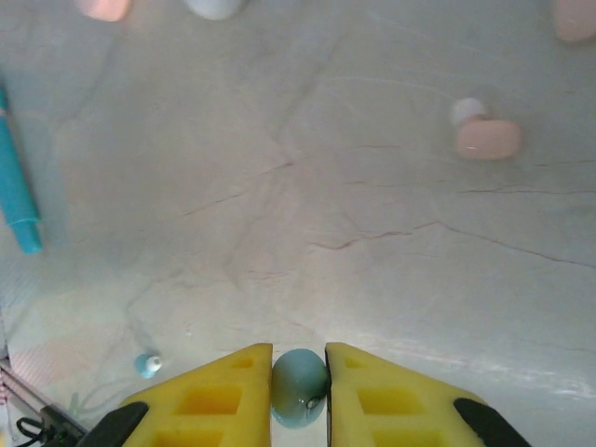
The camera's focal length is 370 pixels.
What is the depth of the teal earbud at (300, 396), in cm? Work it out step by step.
Actual span ≈ 1.7 cm
Opposite edges: (300, 348), (300, 427)
Span in pixels = 427 - 348 = 79 px
Distance = focal length * actual span / span in pixels = 370 * 1.7 / 79 = 8.0 cm
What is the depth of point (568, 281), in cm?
13.1
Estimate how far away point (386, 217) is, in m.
0.170
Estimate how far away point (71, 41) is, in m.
0.329
